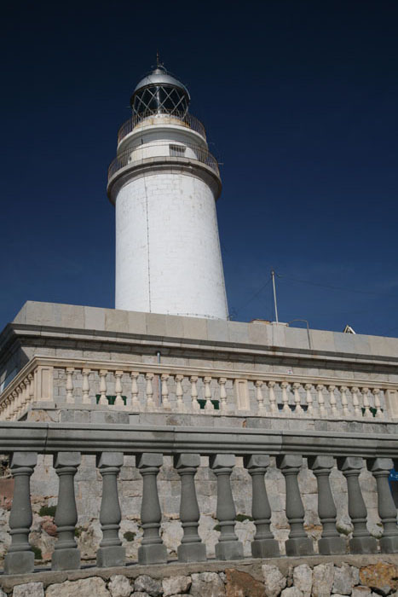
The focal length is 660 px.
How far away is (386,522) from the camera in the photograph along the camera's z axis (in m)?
5.62

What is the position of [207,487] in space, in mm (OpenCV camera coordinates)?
(124, 2747, 9672)

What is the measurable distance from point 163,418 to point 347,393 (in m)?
3.74

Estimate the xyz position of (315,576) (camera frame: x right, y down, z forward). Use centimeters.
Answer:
(88, 210, 501)

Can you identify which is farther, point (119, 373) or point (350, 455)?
point (119, 373)

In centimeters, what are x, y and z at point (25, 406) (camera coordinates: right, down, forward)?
(-283, 175, 1081)

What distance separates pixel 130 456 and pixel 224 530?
4504 mm

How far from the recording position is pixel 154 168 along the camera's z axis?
23703 millimetres

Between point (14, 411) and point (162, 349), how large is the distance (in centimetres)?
312

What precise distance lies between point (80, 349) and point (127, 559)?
5968mm

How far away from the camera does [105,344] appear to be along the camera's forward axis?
41.8 feet

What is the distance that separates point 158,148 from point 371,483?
16.4m

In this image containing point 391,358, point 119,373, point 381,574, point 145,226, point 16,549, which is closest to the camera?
point 16,549

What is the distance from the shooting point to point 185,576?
15.1 ft

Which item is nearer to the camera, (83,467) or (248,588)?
(248,588)

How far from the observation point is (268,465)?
5426mm

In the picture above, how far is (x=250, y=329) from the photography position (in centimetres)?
1365

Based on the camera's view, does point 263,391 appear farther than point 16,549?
Yes

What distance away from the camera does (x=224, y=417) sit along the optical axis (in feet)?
36.7

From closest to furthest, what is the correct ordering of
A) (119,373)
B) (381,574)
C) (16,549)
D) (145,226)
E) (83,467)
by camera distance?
(16,549), (381,574), (83,467), (119,373), (145,226)

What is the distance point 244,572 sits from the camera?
15.8 feet

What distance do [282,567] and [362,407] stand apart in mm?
7956

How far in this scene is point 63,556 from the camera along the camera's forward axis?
446 centimetres
